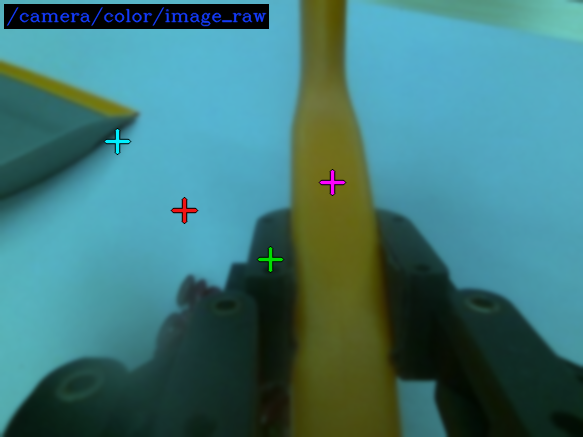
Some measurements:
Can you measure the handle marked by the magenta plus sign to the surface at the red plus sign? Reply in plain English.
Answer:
Looks like 131 mm.
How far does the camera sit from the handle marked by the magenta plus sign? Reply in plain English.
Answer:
92 mm from the camera.
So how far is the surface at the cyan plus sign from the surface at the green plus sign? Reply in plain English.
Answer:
I'd say 198 mm.
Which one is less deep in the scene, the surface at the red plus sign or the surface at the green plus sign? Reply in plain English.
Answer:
It's the surface at the green plus sign.
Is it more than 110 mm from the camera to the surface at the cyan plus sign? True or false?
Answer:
true
